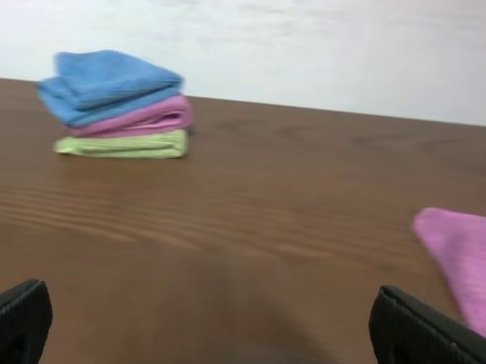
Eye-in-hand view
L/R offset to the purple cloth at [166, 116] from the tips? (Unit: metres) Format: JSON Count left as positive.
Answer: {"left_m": 0.055}
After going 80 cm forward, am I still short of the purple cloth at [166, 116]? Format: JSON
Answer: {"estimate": false}
